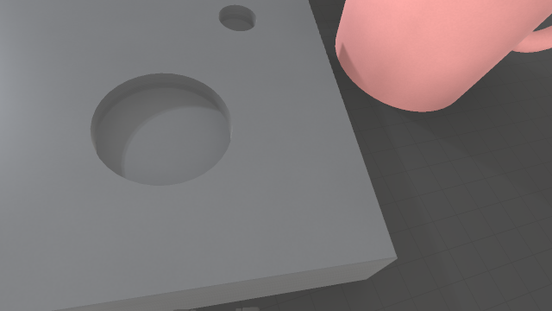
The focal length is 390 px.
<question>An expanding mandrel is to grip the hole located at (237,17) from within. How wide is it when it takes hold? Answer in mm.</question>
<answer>17</answer>
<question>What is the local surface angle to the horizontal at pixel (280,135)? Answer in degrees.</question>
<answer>0</answer>
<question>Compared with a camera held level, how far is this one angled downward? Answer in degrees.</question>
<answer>57</answer>
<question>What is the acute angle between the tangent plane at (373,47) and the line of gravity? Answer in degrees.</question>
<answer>5</answer>
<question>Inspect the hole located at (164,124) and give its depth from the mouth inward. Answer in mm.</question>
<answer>8</answer>
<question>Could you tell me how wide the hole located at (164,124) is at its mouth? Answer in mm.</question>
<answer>47</answer>
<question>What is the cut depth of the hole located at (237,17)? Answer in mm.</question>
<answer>8</answer>
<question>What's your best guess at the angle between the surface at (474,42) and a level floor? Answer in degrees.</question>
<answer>85</answer>
